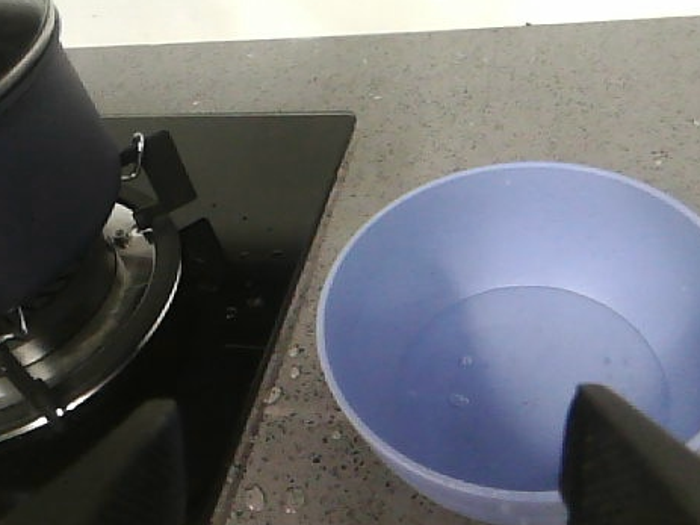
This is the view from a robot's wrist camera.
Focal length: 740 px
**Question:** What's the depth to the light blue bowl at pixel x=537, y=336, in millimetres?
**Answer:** 319mm

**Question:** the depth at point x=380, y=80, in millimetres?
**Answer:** 502mm

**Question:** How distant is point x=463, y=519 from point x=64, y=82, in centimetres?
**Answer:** 23.8cm

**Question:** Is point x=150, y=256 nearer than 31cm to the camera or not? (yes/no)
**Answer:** no

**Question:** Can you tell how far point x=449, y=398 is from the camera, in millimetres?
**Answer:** 310mm

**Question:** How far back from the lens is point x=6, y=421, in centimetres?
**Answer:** 34.6cm

